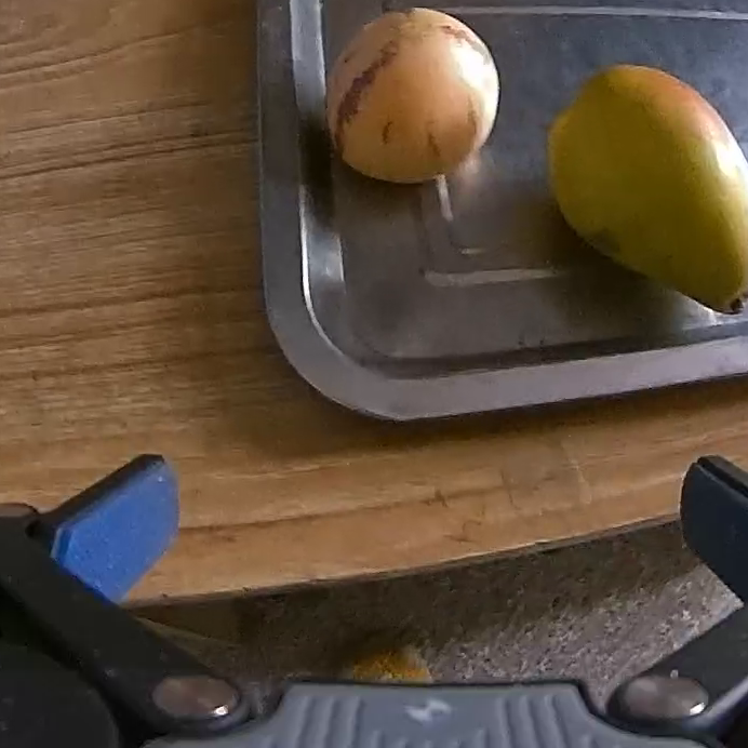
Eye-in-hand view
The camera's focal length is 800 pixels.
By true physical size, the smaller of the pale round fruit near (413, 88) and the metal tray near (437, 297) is the pale round fruit.
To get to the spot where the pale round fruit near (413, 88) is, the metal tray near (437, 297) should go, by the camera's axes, 6 mm left, 57 mm up and 13 mm back.
